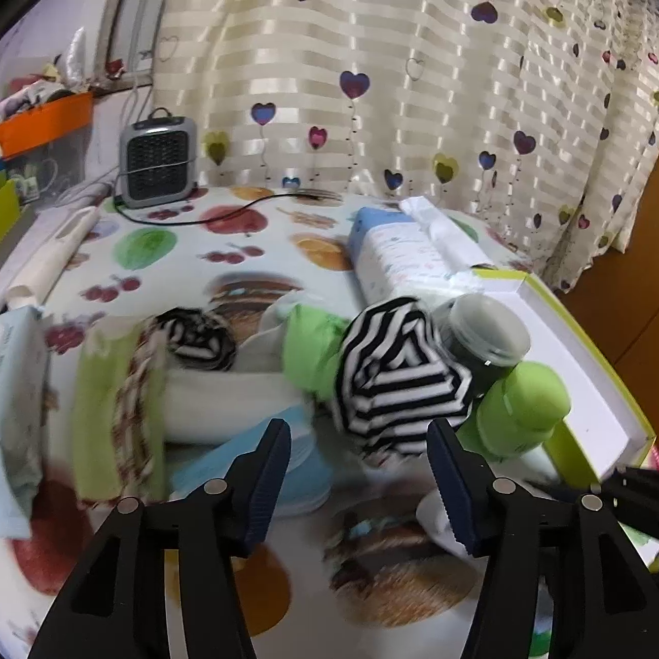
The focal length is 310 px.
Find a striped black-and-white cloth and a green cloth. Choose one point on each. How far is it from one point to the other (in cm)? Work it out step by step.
Striped black-and-white cloth: pixel (398, 380), depth ≈ 14.7 cm
Green cloth: pixel (314, 337), depth ≈ 18.1 cm
Difference in the image plane ≈ 5.0 cm
Depth difference = 18.1 − 14.7 = 3.4 cm
Total distance = √(difference in the image plane² + depth difference²) = √(5.0² + 3.4²) = 6.0 cm
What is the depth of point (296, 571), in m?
0.132
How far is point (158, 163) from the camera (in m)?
0.319
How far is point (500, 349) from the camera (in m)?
0.204
